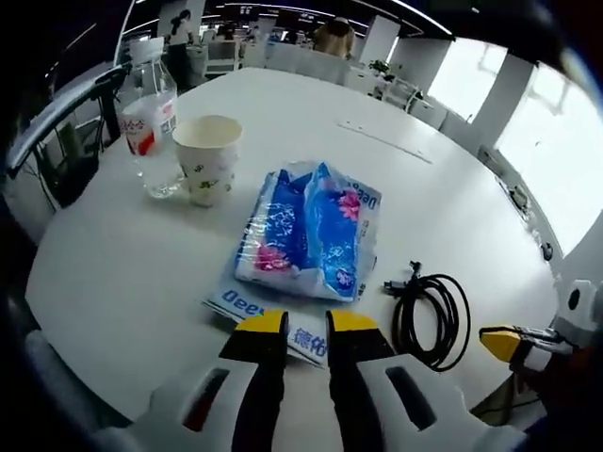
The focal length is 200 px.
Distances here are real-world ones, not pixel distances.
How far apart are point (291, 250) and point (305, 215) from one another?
0.107 ft

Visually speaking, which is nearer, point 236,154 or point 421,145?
point 236,154

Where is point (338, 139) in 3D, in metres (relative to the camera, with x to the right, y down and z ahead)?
(0.063, -0.171, 0.374)

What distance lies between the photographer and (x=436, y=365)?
13.9cm

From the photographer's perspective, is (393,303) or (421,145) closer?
(393,303)

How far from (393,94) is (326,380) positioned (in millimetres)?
3594

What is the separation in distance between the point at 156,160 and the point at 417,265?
30.3 cm

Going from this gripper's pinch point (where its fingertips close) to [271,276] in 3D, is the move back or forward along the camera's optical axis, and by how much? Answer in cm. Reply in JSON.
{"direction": "forward", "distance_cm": 2.1}

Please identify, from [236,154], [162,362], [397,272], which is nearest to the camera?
[162,362]

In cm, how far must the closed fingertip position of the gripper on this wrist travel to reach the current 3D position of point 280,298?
3.6

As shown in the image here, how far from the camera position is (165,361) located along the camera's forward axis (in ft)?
0.33

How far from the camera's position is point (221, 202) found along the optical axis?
20.6cm

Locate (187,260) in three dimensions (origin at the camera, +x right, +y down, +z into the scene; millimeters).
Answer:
(-111, 33, 159)

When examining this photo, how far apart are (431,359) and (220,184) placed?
280 millimetres

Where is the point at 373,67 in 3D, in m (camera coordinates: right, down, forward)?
(1.182, -2.802, 2.583)

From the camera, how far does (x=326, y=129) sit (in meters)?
0.39

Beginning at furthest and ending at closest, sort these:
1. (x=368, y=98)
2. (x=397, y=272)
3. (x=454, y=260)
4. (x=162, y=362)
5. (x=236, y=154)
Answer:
(x=368, y=98), (x=454, y=260), (x=397, y=272), (x=236, y=154), (x=162, y=362)

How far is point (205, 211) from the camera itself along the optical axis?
0.20m

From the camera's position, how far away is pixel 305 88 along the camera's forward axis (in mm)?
594

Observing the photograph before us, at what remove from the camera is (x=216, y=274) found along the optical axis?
0.16 meters

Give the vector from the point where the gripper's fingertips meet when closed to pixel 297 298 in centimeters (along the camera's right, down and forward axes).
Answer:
(-0.6, 1.0, 3.2)

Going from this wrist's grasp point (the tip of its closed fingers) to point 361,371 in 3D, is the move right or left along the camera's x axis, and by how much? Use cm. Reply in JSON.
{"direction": "right", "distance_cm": 2.1}

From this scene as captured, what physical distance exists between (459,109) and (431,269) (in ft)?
12.75

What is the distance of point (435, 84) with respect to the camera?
8.996ft

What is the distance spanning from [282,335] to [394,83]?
11.722 ft

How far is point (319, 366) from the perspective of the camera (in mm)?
122
